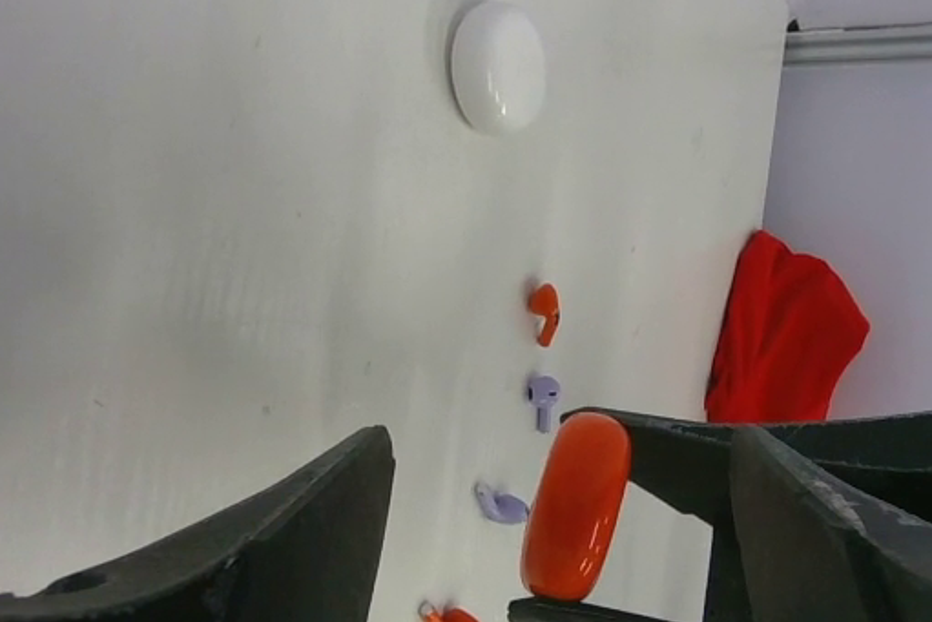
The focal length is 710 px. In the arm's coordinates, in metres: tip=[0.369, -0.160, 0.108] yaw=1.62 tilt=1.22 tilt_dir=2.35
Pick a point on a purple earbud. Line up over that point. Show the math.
Purple earbud: at (544, 391)
Where the gripper would land: (229, 386)
Error right in the picture ≈ 0.167 m
Error up in the picture ≈ -0.043 m
Picture right, in the arm's axes = (cos(yaw), sin(yaw)) = (cos(1.62), sin(1.62)) = (-0.049, 0.999)
Picture up, in the arm's axes = (-sin(yaw), cos(yaw)) = (-0.999, -0.049)
Move = error right · picture right + error up · picture up = 0.167 · (-0.049, 0.999) + (-0.043) · (-0.999, -0.049) = (0.035, 0.169) m
Goal = tip + move = (0.369, -0.160) + (0.035, 0.169) = (0.404, 0.009) m
Length of the move = √(0.035² + 0.169²) = 0.173 m
Lined up before moving (within 0.02 m)? 0.173 ≥ 0.02, so no
